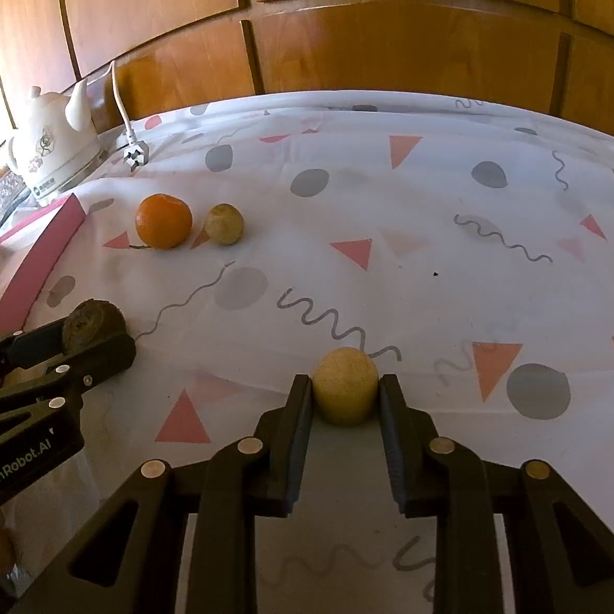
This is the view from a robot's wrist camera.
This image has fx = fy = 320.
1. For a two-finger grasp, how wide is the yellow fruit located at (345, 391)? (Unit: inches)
about 0.9 inches
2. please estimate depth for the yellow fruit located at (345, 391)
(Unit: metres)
about 0.108 metres
